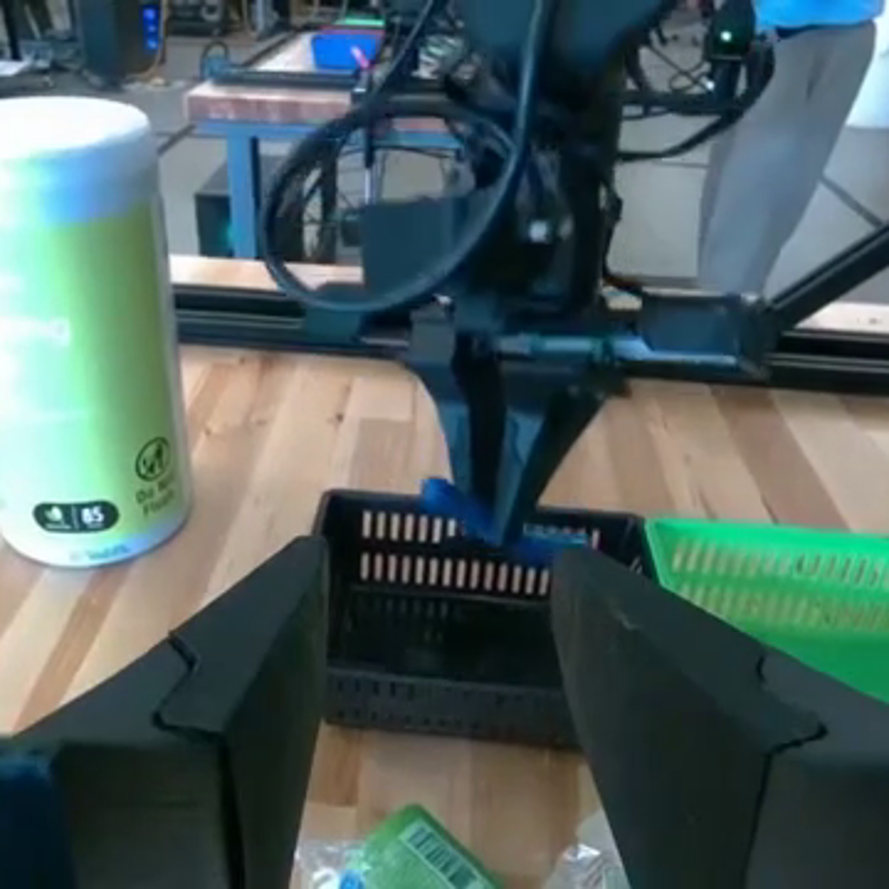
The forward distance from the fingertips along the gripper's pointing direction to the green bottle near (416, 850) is 0.112 m.
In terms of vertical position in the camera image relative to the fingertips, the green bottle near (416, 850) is further down.
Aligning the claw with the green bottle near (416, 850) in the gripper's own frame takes 0.005 m to the right and 0.165 m down.
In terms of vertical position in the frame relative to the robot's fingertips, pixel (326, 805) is further down.
